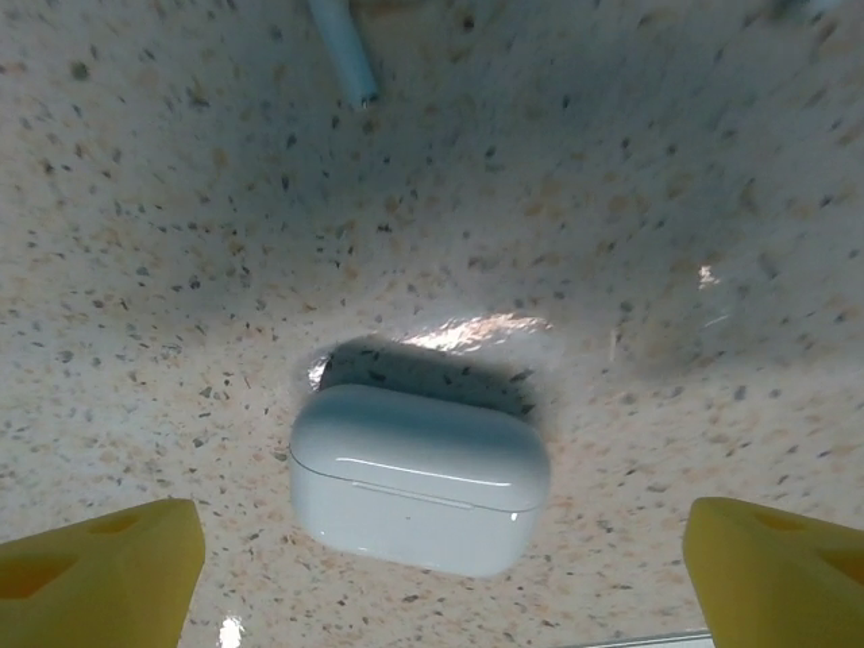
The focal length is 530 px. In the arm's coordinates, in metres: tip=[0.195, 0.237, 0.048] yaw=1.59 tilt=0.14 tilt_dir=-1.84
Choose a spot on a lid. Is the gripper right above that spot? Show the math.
Lid: at (388, 439)
Where the gripper would land: (454, 452)
Error right in the picture ≈ -0.014 m
Error up in the picture ≈ 0.003 m
Picture right, in the arm's axes = (cos(yaw), sin(yaw)) = (cos(1.59), sin(1.59)) = (-0.019, 1.000)
Picture up, in the arm's axes = (-sin(yaw), cos(yaw)) = (-1.000, -0.019)
Move = error right × picture right + error up × picture up = -0.014 × (-0.019, 1.000) + 0.003 × (-1.000, -0.019) = (-0.003, -0.014) m
Goal = tip + move = (0.195, 0.237) + (-0.003, -0.014) = (0.192, 0.223) m
Distance to move = √((-0.003)² + (-0.014)²) = 0.014 m
Lined up (within 0.02 m)? 0.014 < 0.02, so yes
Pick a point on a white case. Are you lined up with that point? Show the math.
White case: at (412, 479)
Where the gripper would land: (454, 452)
Error right in the picture ≈ -0.009 m
Error up in the picture ≈ -0.006 m
Picture right, in the arm's axes = (cos(yaw), sin(yaw)) = (cos(1.59), sin(1.59)) = (-0.019, 1.000)
Picture up, in the arm's axes = (-sin(yaw), cos(yaw)) = (-1.000, -0.019)
Move = error right × picture right + error up × picture up = -0.009 × (-0.019, 1.000) + (-0.006) × (-1.000, -0.019) = (0.006, -0.009) m
Goal = tip + move = (0.195, 0.237) + (0.006, -0.009) = (0.201, 0.228) m
Distance to move = √(0.006² + (-0.009)²) = 0.011 m
Lined up (within 0.02 m)? 0.011 < 0.02, so yes
